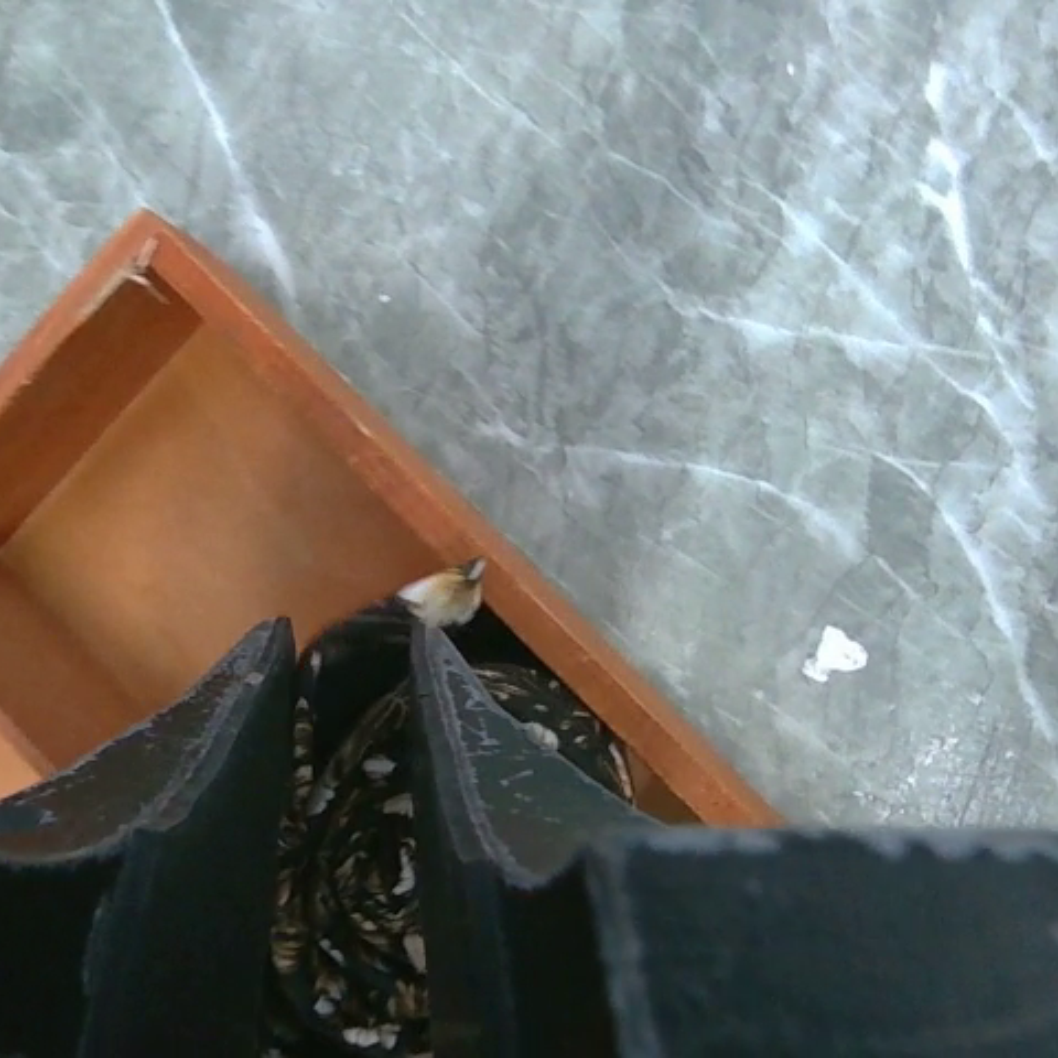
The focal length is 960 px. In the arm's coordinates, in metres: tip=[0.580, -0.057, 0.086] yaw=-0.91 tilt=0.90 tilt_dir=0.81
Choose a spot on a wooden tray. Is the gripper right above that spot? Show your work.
Wooden tray: pixel (162, 494)
Where the gripper would land: (365, 639)
Offset right in the picture ≈ -0.060 m
Offset up in the picture ≈ 0.027 m
Picture right, in the arm's axes = (cos(yaw), sin(yaw)) = (cos(-0.91), sin(-0.91)) = (0.614, -0.790)
Picture up, in the arm's axes = (-sin(yaw), cos(yaw)) = (0.790, 0.614)
Move = offset right * picture right + offset up * picture up = -0.060 * (0.614, -0.790) + 0.027 * (0.790, 0.614) = (-0.016, 0.064) m
New position = tip + move = (0.580, -0.057) + (-0.016, 0.064) = (0.564, 0.007) m
Length of the move = sqrt((-0.016)^2 + 0.064^2) = 0.066 m
Lined up (within 0.02 m)? 0.066 >= 0.02, so no
